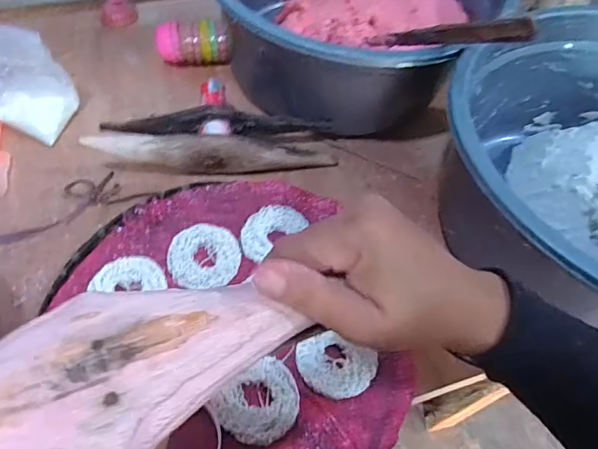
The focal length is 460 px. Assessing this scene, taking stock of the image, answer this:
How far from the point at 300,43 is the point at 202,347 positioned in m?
0.414

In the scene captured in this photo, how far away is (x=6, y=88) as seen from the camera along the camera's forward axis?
1.898 feet

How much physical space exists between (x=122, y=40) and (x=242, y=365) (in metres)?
0.685

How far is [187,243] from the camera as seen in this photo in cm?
51.7

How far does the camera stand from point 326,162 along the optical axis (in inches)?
24.37

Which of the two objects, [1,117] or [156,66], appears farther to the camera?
[156,66]

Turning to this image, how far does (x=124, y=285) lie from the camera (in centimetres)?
48.3

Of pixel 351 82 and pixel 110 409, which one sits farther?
pixel 351 82

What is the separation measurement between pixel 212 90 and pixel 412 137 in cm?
29.7

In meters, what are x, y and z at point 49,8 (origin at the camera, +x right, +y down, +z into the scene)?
(-0.477, -0.413, 0.823)

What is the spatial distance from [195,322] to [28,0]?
0.935m

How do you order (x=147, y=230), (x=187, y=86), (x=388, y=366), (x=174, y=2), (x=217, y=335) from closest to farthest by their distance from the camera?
(x=217, y=335) < (x=388, y=366) < (x=147, y=230) < (x=187, y=86) < (x=174, y=2)

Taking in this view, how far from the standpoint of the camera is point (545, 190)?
592 millimetres

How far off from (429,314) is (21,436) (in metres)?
0.173

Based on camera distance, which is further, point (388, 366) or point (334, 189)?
point (334, 189)

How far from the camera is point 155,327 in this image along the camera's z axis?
19.2cm

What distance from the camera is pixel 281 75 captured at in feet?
2.048

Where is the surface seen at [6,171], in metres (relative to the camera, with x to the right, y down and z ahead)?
(-0.374, -0.067, 0.556)

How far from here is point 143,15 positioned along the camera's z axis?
0.757 m

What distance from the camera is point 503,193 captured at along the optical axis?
40.4 centimetres

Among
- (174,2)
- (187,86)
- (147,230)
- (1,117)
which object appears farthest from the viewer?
(174,2)

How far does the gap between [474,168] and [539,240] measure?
0.260ft

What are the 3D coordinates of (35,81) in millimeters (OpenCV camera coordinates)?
(-356, -193, 585)
